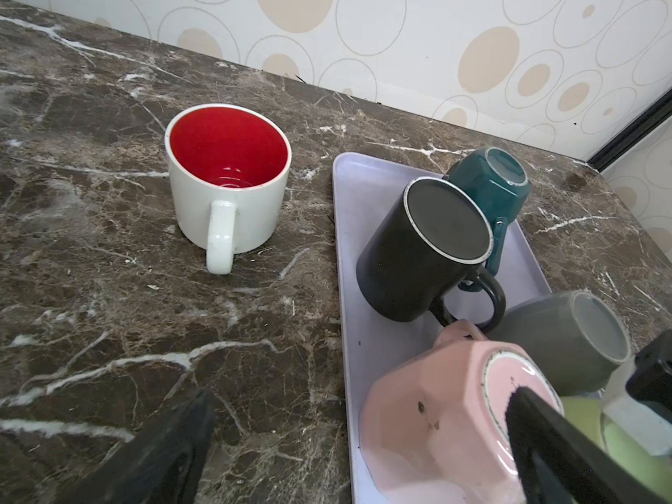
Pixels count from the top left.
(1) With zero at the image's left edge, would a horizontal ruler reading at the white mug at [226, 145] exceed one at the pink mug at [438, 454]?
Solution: no
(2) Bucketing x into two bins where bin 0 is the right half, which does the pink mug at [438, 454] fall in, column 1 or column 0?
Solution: column 0
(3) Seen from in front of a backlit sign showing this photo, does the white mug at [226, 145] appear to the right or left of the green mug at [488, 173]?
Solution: left
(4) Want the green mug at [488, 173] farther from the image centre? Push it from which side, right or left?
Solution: left
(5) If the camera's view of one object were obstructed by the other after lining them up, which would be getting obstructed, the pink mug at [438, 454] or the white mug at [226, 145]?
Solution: the white mug
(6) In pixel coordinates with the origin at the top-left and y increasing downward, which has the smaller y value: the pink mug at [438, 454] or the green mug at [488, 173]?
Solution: the green mug
